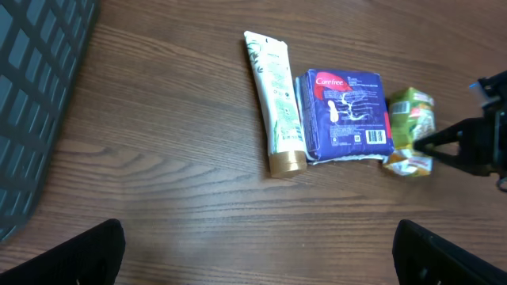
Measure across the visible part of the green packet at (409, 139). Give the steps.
True span ≈ 13.2 cm
Endpoints: (406, 175), (415, 89)
Apparent span = √((415 - 406)² + (175 - 89)²) = 86 px
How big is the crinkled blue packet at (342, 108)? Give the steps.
True span ≈ 12.3 cm
Endpoints: (336, 71), (351, 159)
Apparent span = √((351 - 336)² + (159 - 71)²) = 89 px
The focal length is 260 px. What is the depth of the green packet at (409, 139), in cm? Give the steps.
Distance = focal length × true span / apparent span = 260 × 13.2 / 86 = 39.9 cm
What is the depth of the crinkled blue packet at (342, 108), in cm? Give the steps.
Distance = focal length × true span / apparent span = 260 × 12.3 / 89 = 35.9 cm
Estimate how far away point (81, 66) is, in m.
0.32
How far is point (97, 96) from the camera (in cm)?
31.9
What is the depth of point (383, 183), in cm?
39.9
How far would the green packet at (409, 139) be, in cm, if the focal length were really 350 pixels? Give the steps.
Distance = focal length × true span / apparent span = 350 × 13.2 / 86 = 53.7 cm
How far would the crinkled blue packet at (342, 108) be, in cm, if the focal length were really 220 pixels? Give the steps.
Distance = focal length × true span / apparent span = 220 × 12.3 / 89 = 30.4 cm
